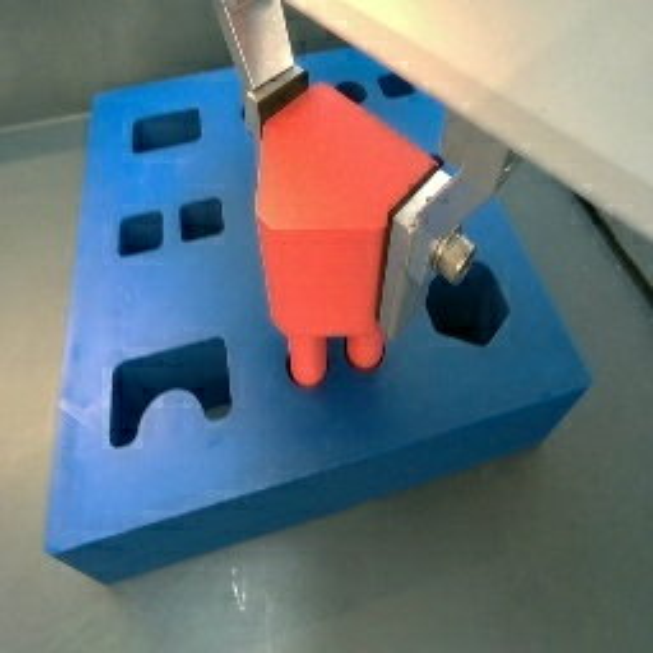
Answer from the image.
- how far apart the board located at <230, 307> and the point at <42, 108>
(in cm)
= 27.4
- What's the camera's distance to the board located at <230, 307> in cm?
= 19.5
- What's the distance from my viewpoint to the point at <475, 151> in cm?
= 9.4
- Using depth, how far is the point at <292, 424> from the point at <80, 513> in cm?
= 8.6
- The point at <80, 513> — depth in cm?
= 15.3
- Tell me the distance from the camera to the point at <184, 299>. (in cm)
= 19.7
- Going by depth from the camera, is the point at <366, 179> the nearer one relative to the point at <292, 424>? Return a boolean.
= true
